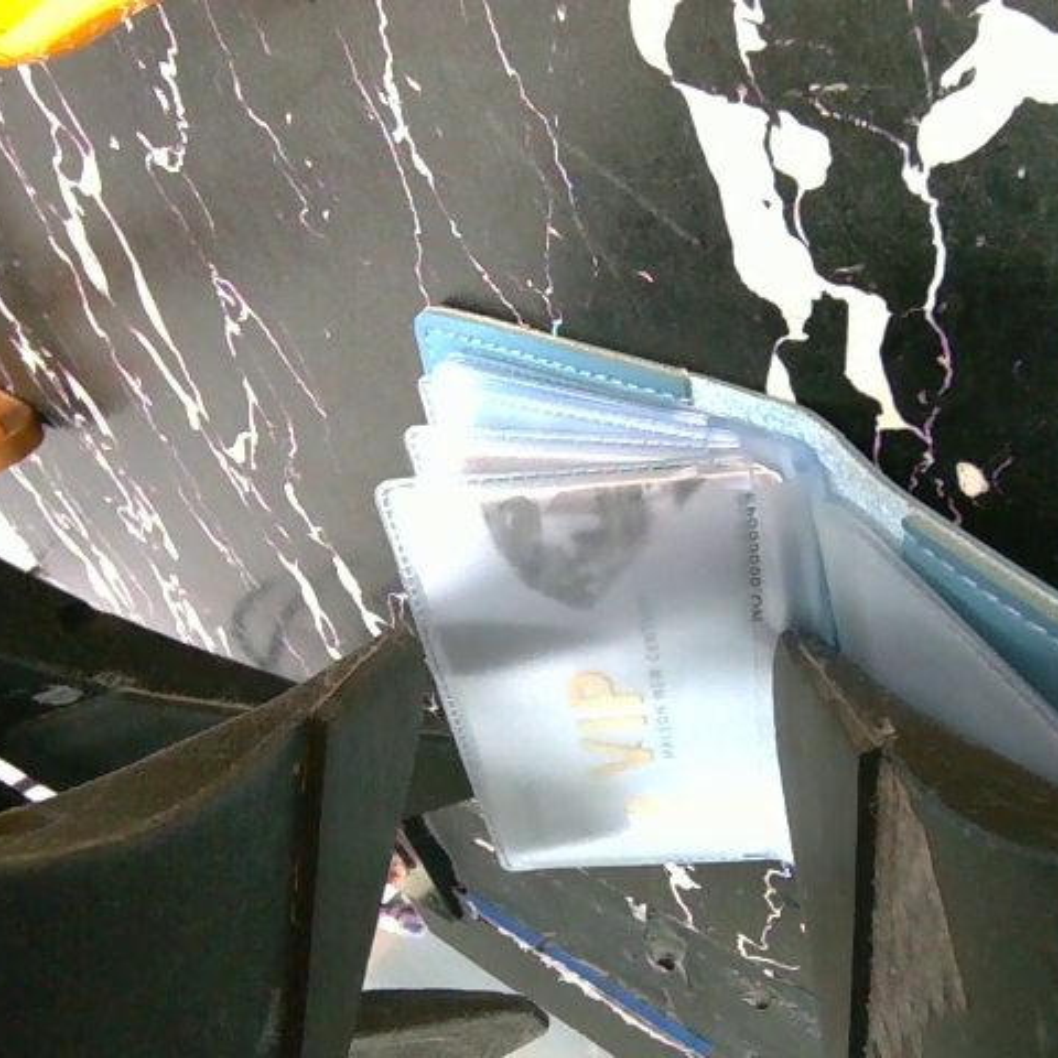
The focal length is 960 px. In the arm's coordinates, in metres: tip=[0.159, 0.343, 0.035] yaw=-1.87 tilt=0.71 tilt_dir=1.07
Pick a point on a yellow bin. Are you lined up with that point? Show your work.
Yellow bin: at (1, 42)
Where the gripper would land if it went straight down: (592, 651)
Error right in the picture ≈ -0.099 m
Error up in the picture ≈ 0.074 m
Picture right, in the arm's axes = (cos(yaw), sin(yaw)) = (cos(-1.87), sin(-1.87)) = (-0.295, -0.956)
Picture up, in the arm's axes = (-sin(yaw), cos(yaw)) = (0.956, -0.295)
Move = error right * picture right + error up * picture up = -0.099 * (-0.295, -0.956) + 0.074 * (0.956, -0.295) = (0.100, 0.073) m
New position = tip + move = (0.159, 0.343) + (0.100, 0.073) = (0.259, 0.416) m
Distance to move = sqrt(0.100^2 + 0.073^2) = 0.124 m
Lined up (within 0.02 m)? 0.124 >= 0.02, so no
